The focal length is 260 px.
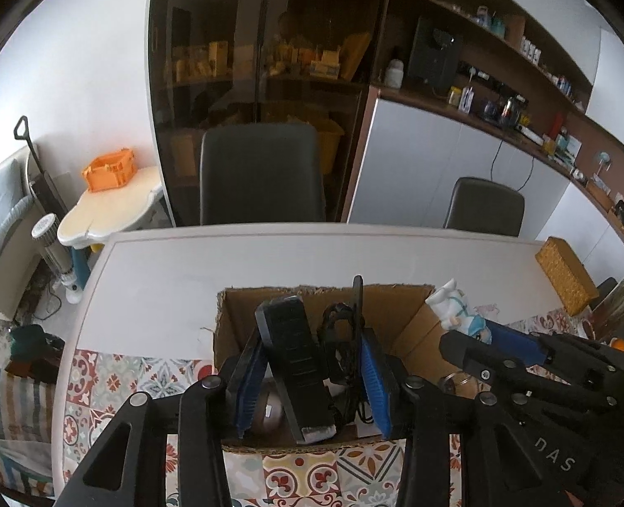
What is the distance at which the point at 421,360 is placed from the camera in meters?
0.281

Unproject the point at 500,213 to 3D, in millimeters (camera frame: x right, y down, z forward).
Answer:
(592, -137, 636)

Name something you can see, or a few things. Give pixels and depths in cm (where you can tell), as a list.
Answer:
- white table (275, 257): 47.5 cm
- open cardboard box (229, 319)
- black ribbed block (294, 361): 9.7 cm
- wicker box (566, 275)

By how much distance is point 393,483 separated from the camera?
0.216 m

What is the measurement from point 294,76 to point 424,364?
3.264 feet

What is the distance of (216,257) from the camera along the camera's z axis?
459 millimetres

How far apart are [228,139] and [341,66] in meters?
0.565

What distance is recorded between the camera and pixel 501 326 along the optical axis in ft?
0.386

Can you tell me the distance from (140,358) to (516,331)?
1.444ft

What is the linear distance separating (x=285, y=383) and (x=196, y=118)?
108.8 centimetres

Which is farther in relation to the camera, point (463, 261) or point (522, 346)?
point (463, 261)

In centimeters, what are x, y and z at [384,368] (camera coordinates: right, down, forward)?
(2.6, 4.1, 8.2)

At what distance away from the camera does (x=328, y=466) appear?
0.235 metres

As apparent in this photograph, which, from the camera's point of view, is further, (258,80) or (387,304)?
(258,80)

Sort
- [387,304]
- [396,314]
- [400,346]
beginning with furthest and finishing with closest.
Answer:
[400,346] > [396,314] > [387,304]

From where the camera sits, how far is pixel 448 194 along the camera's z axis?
1.052 metres

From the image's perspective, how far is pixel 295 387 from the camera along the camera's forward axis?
0.304ft

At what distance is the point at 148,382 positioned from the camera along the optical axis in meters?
0.276
